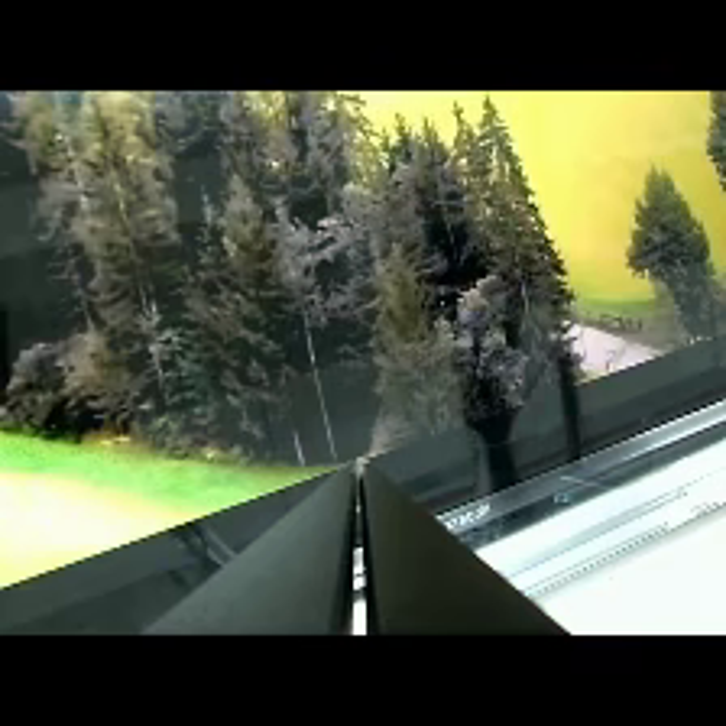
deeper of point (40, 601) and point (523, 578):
Point (523, 578)
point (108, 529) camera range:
30.3 centimetres
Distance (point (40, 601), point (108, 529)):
3.7 centimetres
